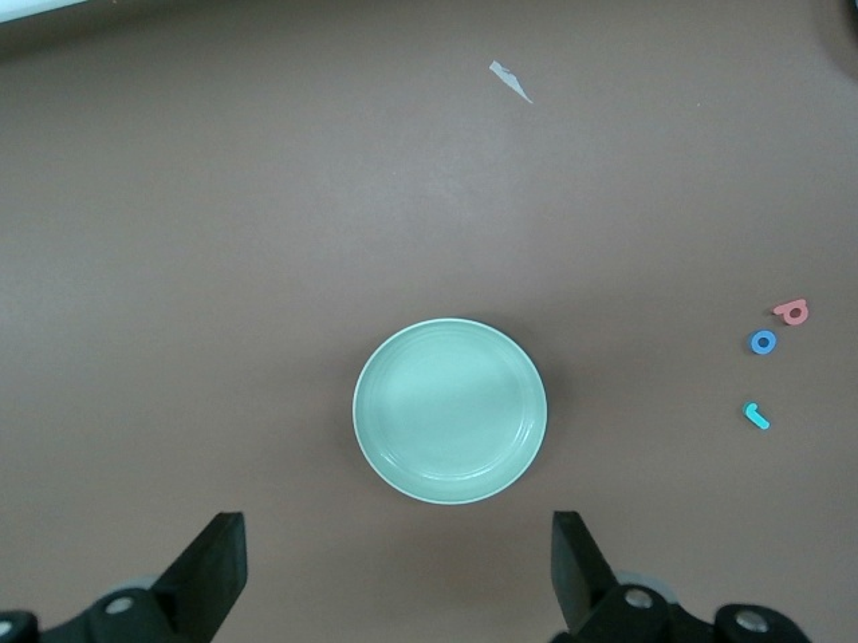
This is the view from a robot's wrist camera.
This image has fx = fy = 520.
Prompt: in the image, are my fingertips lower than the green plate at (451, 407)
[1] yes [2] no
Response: [1]

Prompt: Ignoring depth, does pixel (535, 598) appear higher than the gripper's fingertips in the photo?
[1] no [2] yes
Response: [1]

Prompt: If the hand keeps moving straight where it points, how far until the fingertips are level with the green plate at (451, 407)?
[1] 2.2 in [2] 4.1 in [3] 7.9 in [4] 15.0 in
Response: [4]

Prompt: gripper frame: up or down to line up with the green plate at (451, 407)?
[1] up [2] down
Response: [2]

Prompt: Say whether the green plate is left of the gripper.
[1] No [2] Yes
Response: [1]

